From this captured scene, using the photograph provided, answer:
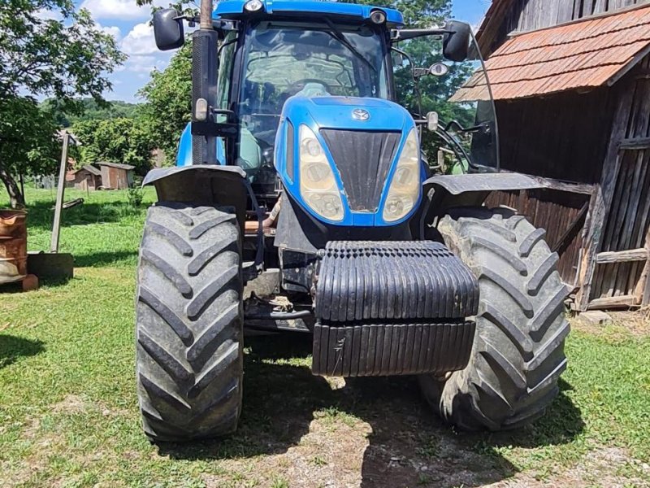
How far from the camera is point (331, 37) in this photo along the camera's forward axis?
387 cm

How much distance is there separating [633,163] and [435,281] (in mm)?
4358

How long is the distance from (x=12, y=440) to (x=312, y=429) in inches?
63.1

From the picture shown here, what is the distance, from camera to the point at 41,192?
19.7m

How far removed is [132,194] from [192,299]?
11.8 metres

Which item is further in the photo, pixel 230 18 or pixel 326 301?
pixel 230 18

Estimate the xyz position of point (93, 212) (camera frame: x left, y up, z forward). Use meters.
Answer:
(4.92, 0.66, 12.59)

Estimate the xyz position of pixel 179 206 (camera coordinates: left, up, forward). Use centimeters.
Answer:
(76, 20, 311)

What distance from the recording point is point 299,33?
3.83 m

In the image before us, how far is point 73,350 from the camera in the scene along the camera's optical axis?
440 centimetres

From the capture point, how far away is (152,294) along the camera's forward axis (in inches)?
106

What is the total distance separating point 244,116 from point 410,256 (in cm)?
172

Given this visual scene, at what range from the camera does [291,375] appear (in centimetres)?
401

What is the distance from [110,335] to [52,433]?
153 cm

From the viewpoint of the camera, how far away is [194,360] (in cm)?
270

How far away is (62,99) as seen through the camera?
40.6 feet

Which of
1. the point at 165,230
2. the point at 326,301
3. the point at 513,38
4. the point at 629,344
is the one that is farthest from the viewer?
the point at 513,38

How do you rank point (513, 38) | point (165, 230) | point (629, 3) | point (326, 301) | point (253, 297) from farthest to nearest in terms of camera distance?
point (513, 38) > point (629, 3) > point (253, 297) > point (165, 230) > point (326, 301)

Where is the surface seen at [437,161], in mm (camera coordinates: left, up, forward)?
(-868, 636, 4578)

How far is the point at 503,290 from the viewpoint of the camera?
2840mm

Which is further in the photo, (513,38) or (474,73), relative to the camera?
(513,38)

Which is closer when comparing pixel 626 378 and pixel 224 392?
pixel 224 392

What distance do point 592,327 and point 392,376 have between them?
275 cm
